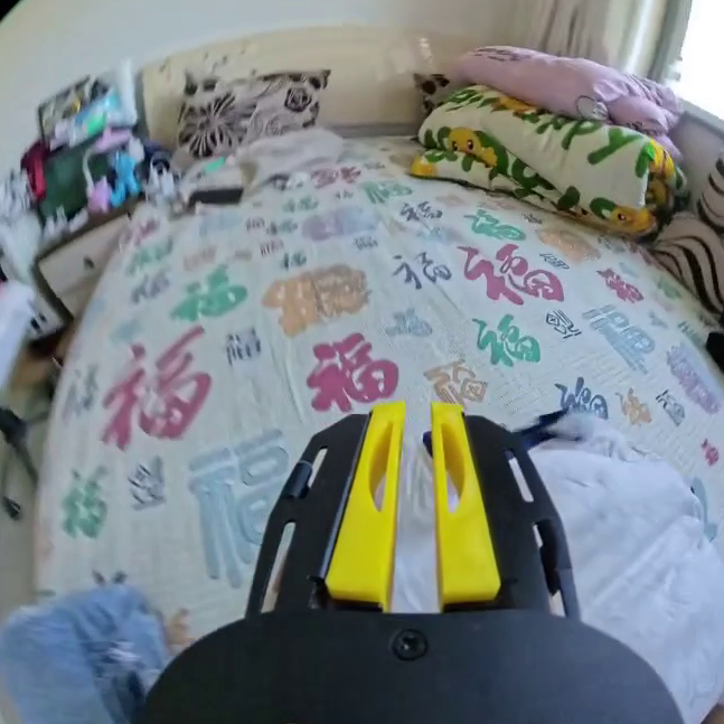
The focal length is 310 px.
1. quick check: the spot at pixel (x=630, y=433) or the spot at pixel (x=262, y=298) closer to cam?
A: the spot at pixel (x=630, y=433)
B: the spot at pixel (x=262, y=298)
A: the spot at pixel (x=630, y=433)
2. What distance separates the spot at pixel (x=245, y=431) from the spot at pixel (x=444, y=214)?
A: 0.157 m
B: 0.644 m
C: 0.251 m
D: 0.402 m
B: 0.644 m
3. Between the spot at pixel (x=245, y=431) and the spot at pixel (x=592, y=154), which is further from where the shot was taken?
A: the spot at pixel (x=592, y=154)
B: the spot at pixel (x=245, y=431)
A: the spot at pixel (x=592, y=154)
